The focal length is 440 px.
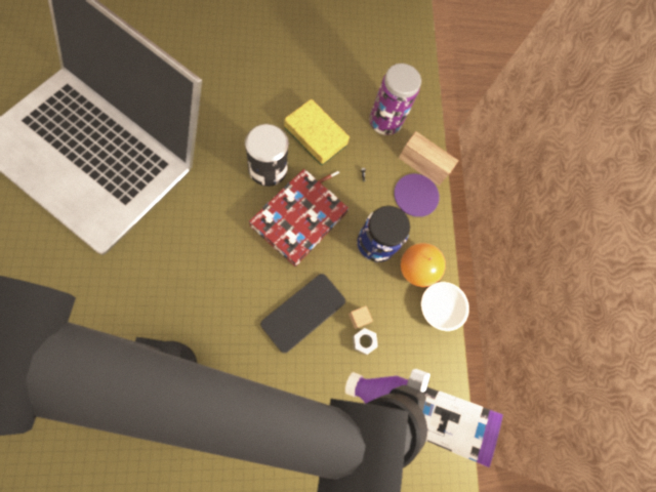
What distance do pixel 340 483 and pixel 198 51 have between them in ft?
2.904

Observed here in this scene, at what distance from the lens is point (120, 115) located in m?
0.853

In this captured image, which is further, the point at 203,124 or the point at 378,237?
the point at 203,124

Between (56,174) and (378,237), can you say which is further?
(56,174)

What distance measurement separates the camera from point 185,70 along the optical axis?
0.680m

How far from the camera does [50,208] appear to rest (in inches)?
30.93

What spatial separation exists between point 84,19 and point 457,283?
0.800 m

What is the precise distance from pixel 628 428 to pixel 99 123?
119.5 cm

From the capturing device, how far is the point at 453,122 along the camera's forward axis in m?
1.770

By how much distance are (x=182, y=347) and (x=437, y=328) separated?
449mm

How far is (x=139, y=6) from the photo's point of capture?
943 mm

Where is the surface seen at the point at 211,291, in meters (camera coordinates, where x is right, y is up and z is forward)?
(-0.208, -0.081, 0.788)

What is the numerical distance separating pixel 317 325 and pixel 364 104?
47.8cm

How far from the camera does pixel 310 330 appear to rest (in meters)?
0.780

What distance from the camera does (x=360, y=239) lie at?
80.9 centimetres

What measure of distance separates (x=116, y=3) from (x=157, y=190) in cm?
45.0

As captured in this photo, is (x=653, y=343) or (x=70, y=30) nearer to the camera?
(x=70, y=30)

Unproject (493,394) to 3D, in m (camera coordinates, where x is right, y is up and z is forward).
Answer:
(0.535, -0.478, 1.426)

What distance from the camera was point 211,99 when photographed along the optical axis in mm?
899

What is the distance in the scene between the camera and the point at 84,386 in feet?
0.749

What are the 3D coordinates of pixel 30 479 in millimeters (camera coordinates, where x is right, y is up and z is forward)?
(-455, -357, 675)
